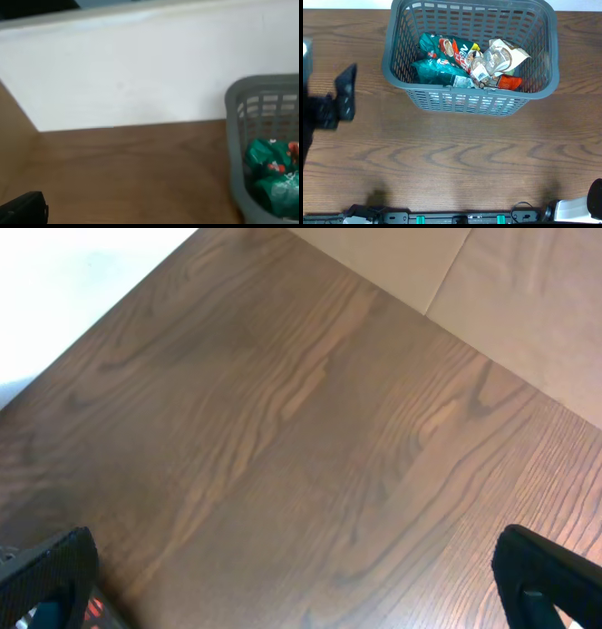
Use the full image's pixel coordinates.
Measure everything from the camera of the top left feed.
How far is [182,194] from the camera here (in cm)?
62.5

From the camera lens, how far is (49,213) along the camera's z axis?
0.663 meters

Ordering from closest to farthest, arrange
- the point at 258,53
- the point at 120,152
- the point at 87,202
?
1. the point at 258,53
2. the point at 87,202
3. the point at 120,152

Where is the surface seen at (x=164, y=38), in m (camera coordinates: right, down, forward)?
(0.039, -0.184, 0.618)

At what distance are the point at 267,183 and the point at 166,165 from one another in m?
0.327

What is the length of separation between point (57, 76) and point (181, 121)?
40.4 cm

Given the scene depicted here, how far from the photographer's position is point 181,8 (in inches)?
22.48

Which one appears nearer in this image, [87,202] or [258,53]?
[258,53]

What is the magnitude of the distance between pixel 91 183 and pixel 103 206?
85 mm

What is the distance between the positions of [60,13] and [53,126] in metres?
0.403

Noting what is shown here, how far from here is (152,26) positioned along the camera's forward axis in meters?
0.600

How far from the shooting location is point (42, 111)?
84.0 centimetres

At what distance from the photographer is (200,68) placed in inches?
26.33

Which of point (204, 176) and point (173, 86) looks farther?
point (173, 86)

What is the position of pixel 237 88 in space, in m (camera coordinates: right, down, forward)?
(0.168, -0.044, 0.462)

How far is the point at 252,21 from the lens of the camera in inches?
22.37

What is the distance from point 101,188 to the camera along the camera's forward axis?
0.688 m

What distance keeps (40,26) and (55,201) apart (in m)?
0.465

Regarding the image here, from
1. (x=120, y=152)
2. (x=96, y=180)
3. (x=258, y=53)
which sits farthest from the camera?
(x=120, y=152)

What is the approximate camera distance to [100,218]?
62.4 centimetres

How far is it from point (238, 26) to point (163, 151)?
402mm

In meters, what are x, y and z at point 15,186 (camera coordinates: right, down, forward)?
(-0.403, 0.225, 0.754)

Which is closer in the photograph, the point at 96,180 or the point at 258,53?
the point at 258,53
